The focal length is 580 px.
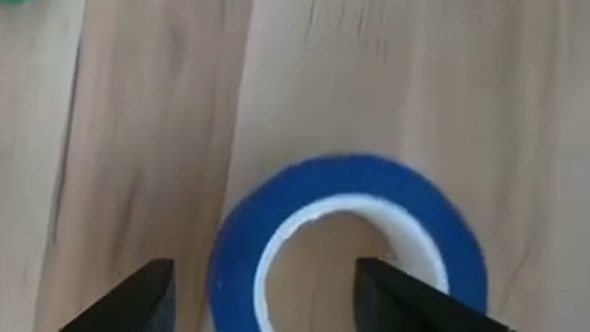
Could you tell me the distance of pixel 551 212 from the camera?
0.163m

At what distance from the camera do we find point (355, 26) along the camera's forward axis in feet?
0.521

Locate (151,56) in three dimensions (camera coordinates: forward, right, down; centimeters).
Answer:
(15.0, -3.8, -2.9)

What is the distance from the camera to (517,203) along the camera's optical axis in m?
0.162

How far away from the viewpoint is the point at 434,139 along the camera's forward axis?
0.524ft

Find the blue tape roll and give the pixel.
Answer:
(350, 289)

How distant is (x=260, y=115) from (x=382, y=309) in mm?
74

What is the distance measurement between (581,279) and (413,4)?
0.281ft

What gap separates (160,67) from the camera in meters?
0.150

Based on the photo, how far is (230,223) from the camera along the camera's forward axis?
0.430 feet

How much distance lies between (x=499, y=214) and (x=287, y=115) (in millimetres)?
62

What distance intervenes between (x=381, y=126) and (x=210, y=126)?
0.148ft

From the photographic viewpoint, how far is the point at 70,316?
0.466ft

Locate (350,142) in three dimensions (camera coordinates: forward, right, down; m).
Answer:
(0.156, 0.014, -0.006)

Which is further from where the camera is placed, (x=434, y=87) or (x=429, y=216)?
(x=434, y=87)

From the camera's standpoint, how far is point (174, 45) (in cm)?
15.1

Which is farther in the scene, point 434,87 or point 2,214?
point 434,87
